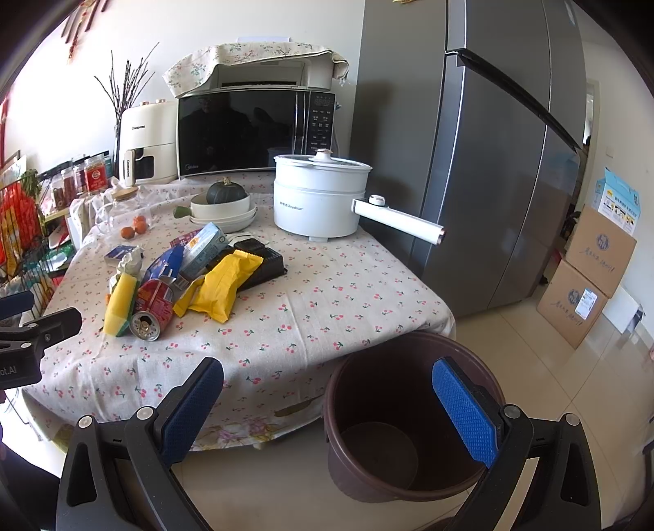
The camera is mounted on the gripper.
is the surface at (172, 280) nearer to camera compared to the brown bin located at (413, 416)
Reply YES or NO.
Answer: YES
